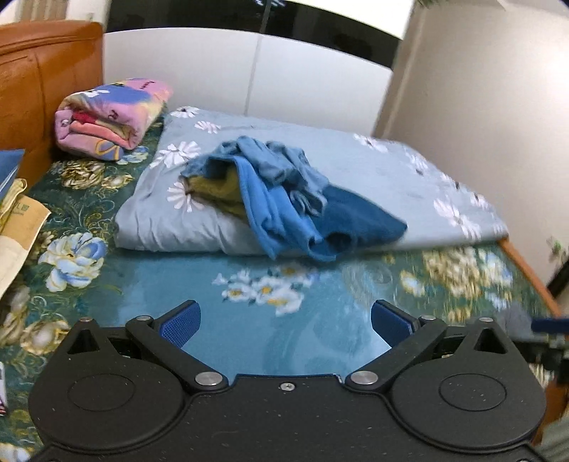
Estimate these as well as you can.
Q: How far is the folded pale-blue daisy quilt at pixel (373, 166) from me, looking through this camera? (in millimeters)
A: 1185 millimeters
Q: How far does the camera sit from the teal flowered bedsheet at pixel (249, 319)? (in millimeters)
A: 494 millimeters
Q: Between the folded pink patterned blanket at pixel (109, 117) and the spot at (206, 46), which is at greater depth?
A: the spot at (206, 46)
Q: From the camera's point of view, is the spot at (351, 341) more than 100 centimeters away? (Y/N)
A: N
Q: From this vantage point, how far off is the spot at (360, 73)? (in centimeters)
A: 166.6 centimeters
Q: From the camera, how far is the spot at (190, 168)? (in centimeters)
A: 70.7 centimeters
